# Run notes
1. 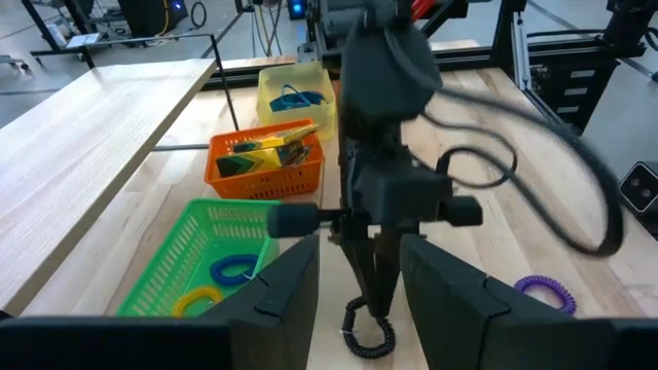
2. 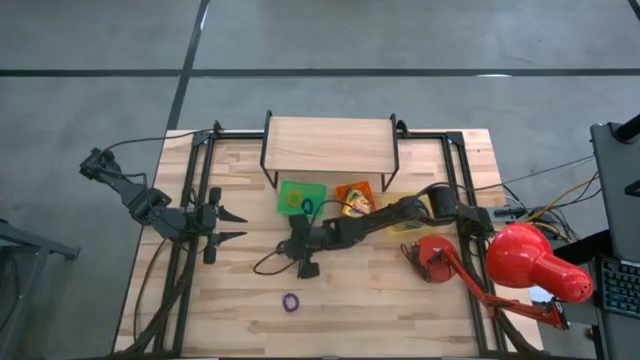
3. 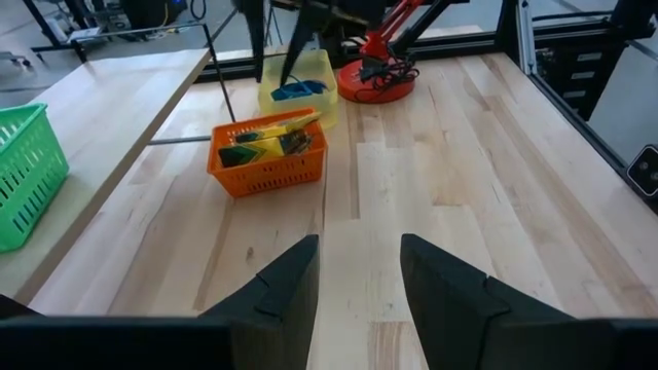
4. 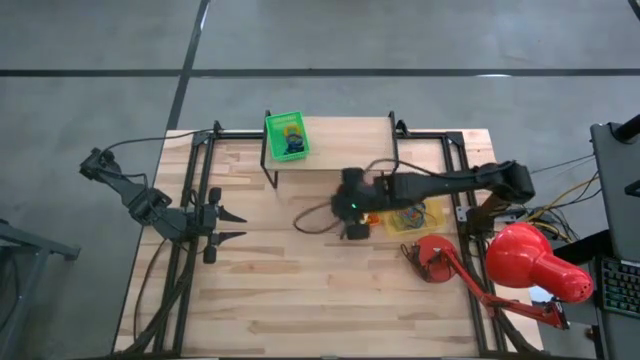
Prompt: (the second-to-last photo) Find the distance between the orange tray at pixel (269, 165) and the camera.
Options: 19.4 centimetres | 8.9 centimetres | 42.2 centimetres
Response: 42.2 centimetres

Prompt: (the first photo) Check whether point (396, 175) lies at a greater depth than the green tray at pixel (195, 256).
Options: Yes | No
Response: No

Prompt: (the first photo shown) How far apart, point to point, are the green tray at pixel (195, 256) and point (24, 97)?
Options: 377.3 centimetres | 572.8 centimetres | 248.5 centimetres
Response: 377.3 centimetres

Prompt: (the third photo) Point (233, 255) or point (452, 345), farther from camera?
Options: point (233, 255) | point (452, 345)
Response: point (233, 255)

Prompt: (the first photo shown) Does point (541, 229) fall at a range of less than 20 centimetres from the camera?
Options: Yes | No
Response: No

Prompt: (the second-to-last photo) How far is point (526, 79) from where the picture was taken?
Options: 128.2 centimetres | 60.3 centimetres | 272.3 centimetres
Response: 60.3 centimetres

